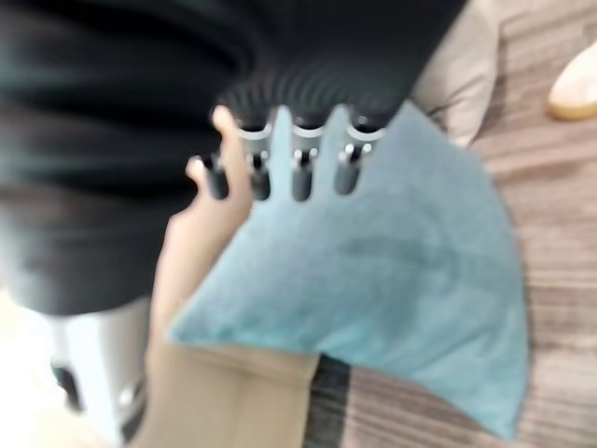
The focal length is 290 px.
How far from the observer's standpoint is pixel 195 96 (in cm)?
5.8

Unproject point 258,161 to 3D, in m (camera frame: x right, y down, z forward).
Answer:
(-0.012, -0.036, 0.137)

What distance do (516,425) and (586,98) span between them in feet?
1.549

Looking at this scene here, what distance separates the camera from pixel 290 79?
7.1 cm

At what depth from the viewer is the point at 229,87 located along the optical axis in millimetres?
63

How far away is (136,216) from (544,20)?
2.901 feet

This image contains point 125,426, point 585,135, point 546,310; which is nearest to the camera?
point 125,426

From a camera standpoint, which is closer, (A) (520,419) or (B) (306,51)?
(B) (306,51)

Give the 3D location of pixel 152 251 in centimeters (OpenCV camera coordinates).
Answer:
(-3.1, 0.3, 6.8)

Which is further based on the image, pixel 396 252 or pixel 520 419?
pixel 520 419

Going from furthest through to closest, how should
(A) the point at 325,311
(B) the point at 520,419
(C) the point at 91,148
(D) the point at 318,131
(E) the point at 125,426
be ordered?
1. (B) the point at 520,419
2. (A) the point at 325,311
3. (D) the point at 318,131
4. (E) the point at 125,426
5. (C) the point at 91,148

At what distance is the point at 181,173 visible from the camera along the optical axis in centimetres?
6.5

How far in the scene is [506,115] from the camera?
522 mm

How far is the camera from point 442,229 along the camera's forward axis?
1.003 feet

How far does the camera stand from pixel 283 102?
3.10 inches

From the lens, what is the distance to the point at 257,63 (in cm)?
6.4

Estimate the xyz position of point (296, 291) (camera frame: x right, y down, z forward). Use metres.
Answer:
(0.010, 0.048, 0.262)

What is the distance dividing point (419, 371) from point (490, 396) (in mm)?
83

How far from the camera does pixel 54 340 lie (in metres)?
0.070

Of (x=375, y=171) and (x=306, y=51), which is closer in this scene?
(x=306, y=51)

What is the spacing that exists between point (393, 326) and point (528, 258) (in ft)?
0.816

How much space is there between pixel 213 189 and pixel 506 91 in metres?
0.657
